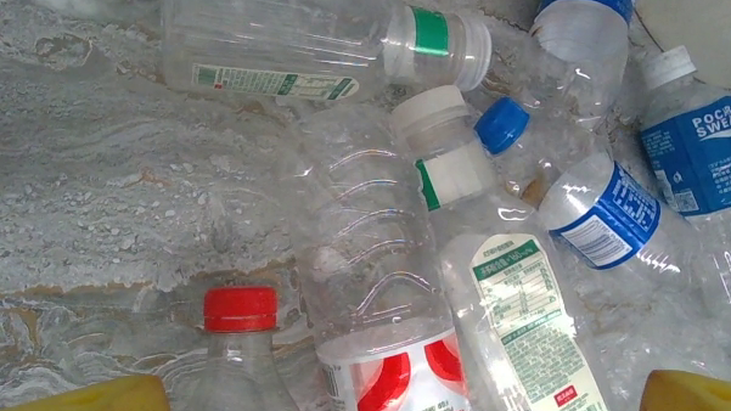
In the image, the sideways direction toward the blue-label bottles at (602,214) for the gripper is right.
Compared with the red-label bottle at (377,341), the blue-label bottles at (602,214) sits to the right in the photo.
